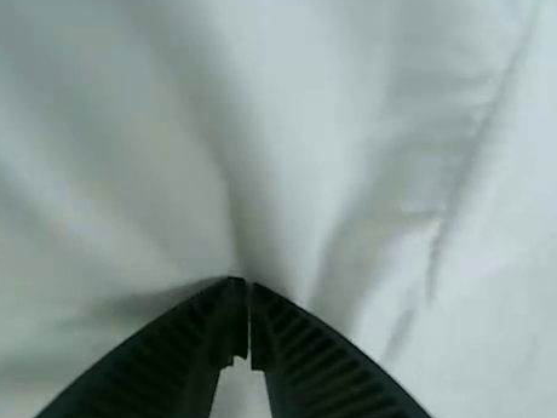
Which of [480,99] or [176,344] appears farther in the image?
[480,99]

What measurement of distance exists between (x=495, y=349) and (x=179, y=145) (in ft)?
0.306

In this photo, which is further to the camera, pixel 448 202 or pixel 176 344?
pixel 448 202

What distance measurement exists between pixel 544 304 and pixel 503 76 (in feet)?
0.191

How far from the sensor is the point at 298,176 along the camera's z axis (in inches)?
4.78

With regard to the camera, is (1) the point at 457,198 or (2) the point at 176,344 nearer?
(2) the point at 176,344

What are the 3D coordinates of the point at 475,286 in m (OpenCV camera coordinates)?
(0.048, 0.019, 0.134)

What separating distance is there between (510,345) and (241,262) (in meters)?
0.073

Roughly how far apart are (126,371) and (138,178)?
1.60 inches

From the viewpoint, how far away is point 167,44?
0.369ft

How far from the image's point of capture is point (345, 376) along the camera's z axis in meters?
0.097

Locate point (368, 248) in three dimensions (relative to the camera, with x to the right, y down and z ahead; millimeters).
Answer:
(21, 9, 127)

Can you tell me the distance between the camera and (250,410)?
129 mm

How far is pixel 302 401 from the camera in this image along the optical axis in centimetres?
9.2

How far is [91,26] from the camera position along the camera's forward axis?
0.360 ft

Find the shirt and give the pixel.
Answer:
(243, 110)

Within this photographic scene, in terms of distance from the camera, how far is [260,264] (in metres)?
0.125

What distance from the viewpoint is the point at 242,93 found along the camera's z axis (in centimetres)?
11.7
